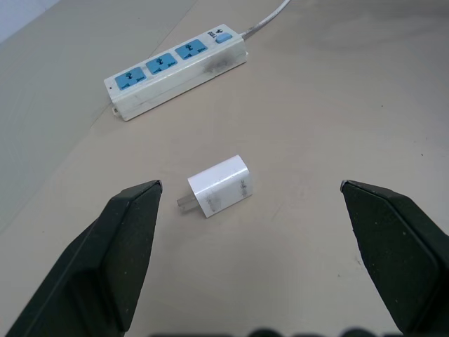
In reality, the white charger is 3.7 cm wide.
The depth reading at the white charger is 21.3 cm.
